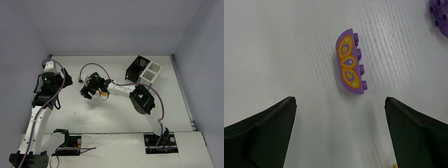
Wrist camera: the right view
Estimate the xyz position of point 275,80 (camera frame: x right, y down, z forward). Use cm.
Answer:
(-6.8, -0.4, 20.5)

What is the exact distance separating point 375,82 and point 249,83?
14.2 centimetres

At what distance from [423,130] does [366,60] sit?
128 millimetres

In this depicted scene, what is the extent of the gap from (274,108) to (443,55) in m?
0.18

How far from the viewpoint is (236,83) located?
0.21 metres

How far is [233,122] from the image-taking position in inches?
8.17

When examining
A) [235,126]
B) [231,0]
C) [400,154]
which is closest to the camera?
[235,126]

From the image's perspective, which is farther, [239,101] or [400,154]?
[239,101]

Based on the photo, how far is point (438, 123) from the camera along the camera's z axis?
0.09 meters

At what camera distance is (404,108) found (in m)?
0.11

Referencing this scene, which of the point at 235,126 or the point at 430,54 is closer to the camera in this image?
the point at 235,126

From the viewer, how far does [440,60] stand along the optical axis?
0.627 feet

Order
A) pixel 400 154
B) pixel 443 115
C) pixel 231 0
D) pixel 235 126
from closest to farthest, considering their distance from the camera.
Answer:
1. pixel 235 126
2. pixel 400 154
3. pixel 443 115
4. pixel 231 0

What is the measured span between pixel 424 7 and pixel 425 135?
0.17m

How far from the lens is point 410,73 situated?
0.19 metres

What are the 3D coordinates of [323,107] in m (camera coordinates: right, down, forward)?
(-0.013, 0.025, 0.200)

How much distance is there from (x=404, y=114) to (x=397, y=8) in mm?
141

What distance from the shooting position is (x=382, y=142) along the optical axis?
0.19 metres

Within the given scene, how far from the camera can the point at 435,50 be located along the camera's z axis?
0.629 ft

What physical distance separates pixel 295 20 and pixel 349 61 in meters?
0.09

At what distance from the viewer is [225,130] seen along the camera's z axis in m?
0.08

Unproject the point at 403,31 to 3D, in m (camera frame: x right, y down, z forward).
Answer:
(0.074, -0.058, 0.195)
